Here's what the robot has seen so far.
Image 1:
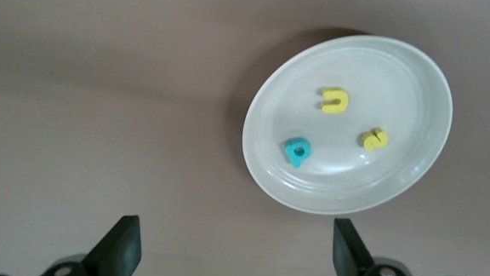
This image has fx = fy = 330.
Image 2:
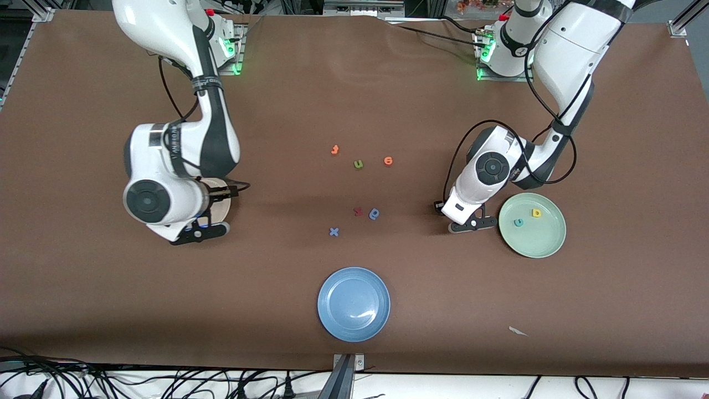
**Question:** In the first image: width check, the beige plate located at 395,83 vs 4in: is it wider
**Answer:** yep

